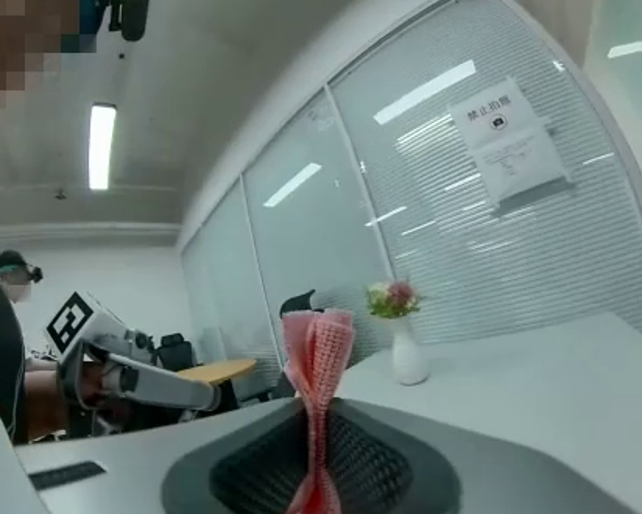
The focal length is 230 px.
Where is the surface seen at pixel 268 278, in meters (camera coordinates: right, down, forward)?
(-0.474, 0.186, 2.090)

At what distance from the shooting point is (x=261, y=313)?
2.19 m

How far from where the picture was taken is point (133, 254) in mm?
3587

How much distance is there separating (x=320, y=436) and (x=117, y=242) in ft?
16.38

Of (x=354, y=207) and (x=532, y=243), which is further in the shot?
(x=354, y=207)

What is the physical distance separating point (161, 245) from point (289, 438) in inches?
192.96

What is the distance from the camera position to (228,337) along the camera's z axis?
8.924 ft

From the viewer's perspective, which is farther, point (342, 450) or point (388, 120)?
point (388, 120)

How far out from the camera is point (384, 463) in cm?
5.4

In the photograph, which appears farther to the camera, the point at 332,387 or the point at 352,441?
the point at 332,387

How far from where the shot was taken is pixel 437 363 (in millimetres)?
742

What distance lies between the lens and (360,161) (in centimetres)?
139.7

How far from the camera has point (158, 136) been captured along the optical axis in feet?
9.23

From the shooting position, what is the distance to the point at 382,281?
1.29m

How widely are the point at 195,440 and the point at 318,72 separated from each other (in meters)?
2.22

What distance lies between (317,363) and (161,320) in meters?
4.51

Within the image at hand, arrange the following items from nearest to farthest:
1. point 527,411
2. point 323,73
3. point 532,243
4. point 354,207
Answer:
point 527,411 → point 532,243 → point 354,207 → point 323,73

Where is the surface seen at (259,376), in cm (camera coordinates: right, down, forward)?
(-65.7, 124.7, 223.4)

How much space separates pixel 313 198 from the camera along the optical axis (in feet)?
5.53

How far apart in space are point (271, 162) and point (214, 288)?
1.86 m

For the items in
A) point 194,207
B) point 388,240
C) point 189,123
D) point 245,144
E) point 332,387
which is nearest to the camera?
point 332,387

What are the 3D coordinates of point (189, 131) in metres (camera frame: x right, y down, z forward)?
(-1.874, -1.848, 2.987)

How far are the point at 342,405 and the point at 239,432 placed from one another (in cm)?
4.3
